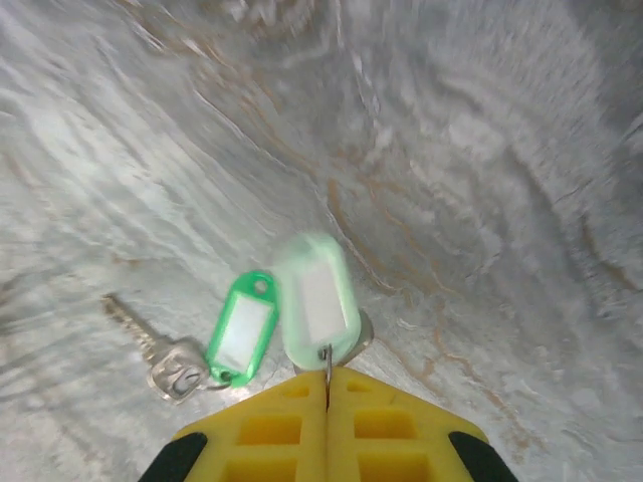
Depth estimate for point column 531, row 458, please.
6.4in
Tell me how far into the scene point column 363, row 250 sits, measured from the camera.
6.3in
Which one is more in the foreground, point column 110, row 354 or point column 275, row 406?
point column 275, row 406
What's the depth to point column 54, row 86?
6.2in
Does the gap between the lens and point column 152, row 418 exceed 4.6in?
yes
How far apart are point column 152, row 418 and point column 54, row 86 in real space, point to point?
5.6in
